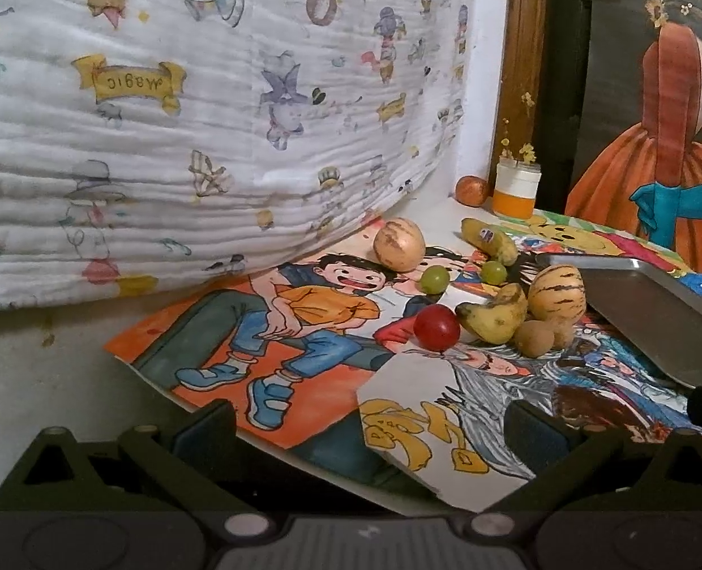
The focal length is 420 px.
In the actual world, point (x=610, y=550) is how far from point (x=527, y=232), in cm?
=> 66.1 cm.
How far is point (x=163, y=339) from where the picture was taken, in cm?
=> 24.2 cm.
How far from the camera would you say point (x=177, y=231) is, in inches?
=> 9.6 in.
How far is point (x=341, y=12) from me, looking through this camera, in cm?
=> 29.4 cm.
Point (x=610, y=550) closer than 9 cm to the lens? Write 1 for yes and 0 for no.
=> 1
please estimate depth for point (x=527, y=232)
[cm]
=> 64.2 cm.
